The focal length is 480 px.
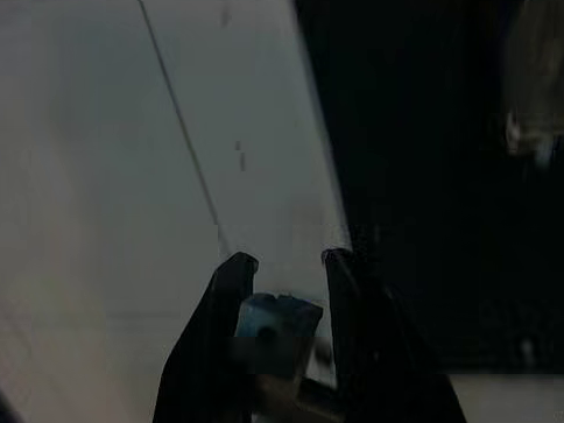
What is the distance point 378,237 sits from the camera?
0.625 metres

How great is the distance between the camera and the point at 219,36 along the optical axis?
53.1 centimetres

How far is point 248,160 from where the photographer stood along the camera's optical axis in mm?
628

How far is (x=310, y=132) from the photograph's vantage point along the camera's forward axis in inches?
22.63

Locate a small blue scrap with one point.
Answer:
(274,318)

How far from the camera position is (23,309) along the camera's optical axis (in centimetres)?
89.3

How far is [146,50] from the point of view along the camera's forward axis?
1.857 feet

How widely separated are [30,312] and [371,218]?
0.689 m

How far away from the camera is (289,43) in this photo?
0.513 meters

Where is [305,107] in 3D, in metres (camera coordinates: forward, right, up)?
(0.556, 0.028, 0.121)

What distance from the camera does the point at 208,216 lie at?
0.706 m

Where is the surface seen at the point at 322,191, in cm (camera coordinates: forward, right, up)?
(62.2, 5.2, 2.6)
